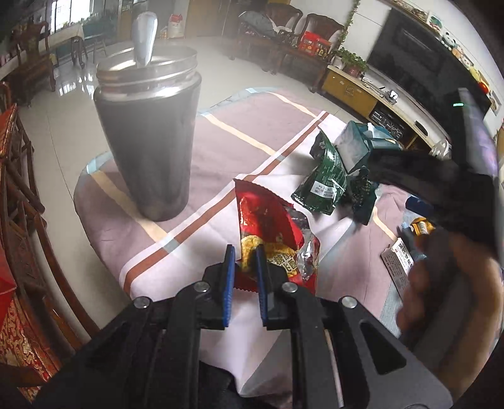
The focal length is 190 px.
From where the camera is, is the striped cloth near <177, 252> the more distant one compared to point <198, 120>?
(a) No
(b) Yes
a
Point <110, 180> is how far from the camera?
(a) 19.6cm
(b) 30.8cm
a
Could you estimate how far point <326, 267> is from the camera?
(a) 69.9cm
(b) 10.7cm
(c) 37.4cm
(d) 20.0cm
d
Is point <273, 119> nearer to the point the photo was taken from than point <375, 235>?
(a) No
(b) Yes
a
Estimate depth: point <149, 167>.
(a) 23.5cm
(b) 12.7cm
b
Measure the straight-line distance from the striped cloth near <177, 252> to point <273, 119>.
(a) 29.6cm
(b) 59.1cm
a
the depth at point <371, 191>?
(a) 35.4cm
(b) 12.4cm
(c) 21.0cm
c
